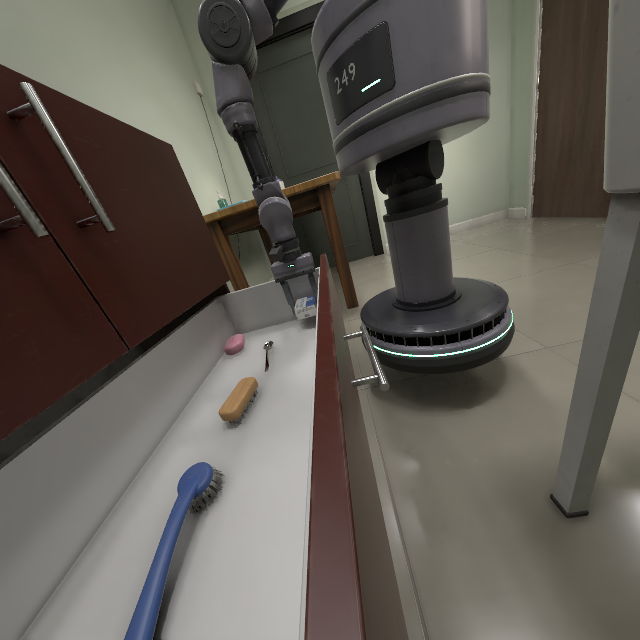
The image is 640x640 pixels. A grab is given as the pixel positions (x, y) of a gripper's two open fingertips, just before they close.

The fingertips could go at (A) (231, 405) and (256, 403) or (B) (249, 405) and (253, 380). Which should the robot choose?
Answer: A

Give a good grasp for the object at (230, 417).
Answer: [[216, 423], [253, 415]]

